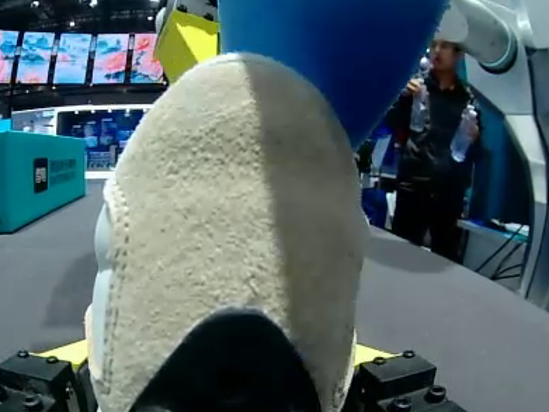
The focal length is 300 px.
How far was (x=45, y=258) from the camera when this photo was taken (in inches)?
9.03

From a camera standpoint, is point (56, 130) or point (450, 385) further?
point (56, 130)

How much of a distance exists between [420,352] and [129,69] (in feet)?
19.796

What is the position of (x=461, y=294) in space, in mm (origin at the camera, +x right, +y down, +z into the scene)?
(200, 85, 257)

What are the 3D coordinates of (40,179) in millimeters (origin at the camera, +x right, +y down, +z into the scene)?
(-365, -53, 362)

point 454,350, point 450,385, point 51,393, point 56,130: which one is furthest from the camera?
point 56,130

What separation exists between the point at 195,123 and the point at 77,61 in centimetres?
632.0

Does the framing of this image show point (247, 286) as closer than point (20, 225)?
Yes

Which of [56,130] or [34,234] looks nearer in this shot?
[34,234]

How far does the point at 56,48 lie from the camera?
408.3cm

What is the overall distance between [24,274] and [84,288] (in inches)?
2.80

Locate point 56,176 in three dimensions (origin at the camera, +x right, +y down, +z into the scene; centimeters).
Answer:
(-38.7, -6.4, 43.1)

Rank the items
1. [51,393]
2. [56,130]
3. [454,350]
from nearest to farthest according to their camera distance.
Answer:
[51,393]
[454,350]
[56,130]

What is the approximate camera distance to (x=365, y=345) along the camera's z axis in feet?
0.546

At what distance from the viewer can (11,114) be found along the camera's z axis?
12.924 ft

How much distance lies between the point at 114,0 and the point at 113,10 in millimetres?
245

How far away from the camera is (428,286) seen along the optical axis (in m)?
0.276

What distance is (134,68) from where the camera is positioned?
4794 mm

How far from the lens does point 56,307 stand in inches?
6.08

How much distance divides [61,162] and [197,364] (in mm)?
567

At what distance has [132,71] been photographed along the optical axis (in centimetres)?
479.4

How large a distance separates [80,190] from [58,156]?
6.33 inches

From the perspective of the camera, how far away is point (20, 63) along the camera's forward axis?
380.3 centimetres
